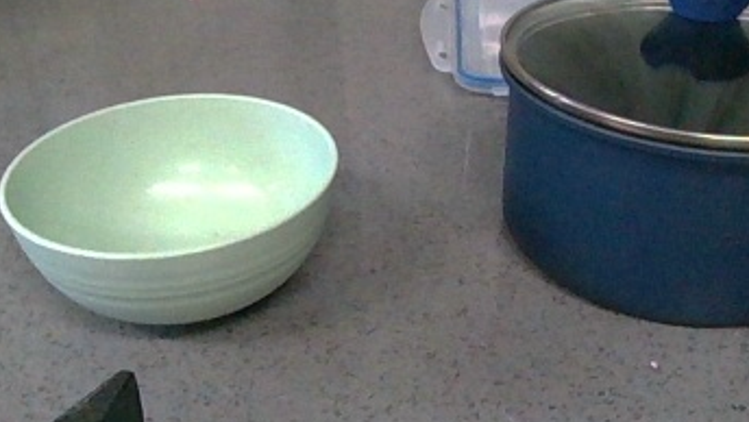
1. Does the green bowl located at (x=164, y=212) have a width below 49 millimeters? Format: JSON
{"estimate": false}
2. Holding the camera still, in which sideways direction must the green bowl located at (x=164, y=212) be moved to be centred in the image? Format: JSON
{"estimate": "right"}
